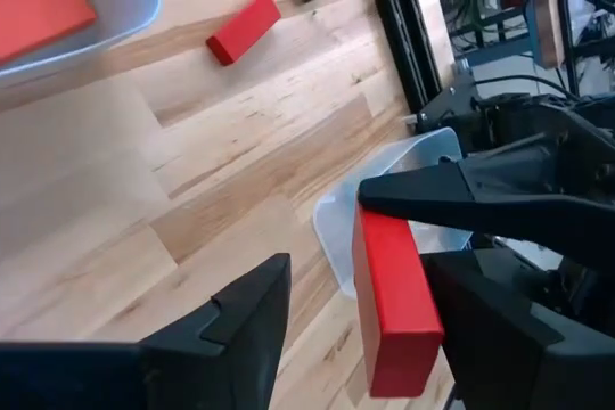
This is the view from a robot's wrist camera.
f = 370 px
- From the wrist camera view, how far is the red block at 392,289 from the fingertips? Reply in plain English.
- From the end effector fingertips to the red block at 392,289 it is 1.2cm.
